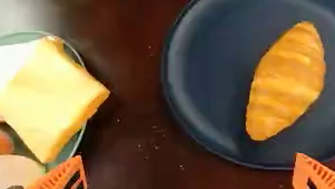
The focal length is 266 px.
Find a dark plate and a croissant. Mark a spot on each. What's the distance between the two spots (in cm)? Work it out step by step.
Dark plate: pixel (212, 101), depth ≈ 31.3 cm
Croissant: pixel (285, 81), depth ≈ 26.2 cm
Gap in the image plane ≈ 7.0 cm
Depth gap = 31.3 - 26.2 = 5.1 cm
Distance = √(gap in the image plane² + depth gap²) = √(7.0² + 5.1²) = 8.7 cm
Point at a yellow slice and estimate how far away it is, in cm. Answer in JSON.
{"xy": [50, 101], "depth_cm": 31.4}
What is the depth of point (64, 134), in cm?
30.7
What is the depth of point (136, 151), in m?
0.32
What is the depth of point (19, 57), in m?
0.36
